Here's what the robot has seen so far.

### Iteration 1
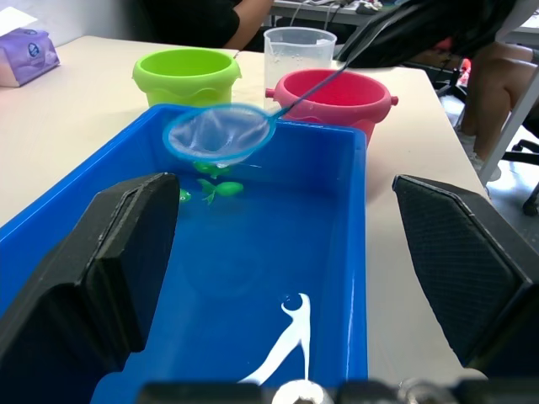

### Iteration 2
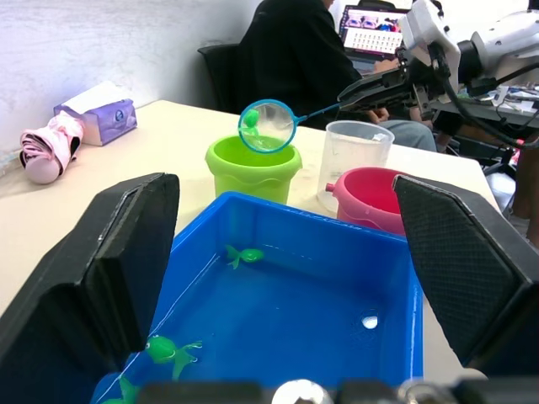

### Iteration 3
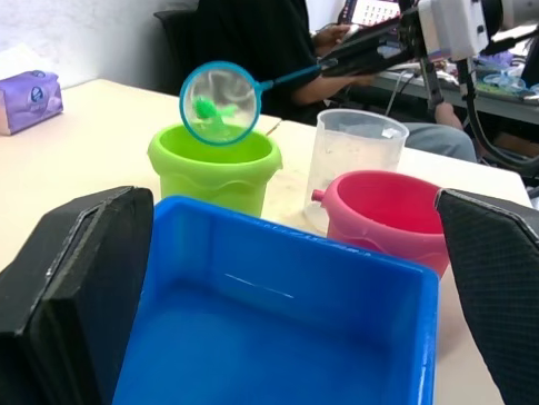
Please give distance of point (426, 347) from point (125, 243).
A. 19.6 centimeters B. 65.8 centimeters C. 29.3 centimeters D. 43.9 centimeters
A

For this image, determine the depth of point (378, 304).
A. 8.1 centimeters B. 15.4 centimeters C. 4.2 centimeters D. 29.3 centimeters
D

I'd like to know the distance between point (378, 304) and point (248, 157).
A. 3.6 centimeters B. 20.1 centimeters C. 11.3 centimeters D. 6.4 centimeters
B

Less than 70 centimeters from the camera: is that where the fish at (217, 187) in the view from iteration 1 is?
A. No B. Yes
B

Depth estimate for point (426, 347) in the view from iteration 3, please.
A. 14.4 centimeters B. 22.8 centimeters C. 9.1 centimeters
B

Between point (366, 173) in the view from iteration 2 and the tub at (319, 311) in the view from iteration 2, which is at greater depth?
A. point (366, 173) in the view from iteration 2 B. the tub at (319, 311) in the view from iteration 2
A

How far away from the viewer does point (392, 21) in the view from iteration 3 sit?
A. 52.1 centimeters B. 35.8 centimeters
B

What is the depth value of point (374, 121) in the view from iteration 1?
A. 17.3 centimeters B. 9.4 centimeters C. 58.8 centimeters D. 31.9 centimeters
D

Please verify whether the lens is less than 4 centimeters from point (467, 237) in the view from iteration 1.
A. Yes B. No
B

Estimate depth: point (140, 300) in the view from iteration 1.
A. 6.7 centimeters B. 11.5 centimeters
A

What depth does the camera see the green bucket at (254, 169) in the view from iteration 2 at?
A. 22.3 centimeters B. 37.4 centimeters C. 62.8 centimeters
B

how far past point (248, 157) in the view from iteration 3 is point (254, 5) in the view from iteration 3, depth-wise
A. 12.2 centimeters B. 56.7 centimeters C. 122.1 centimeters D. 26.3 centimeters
B

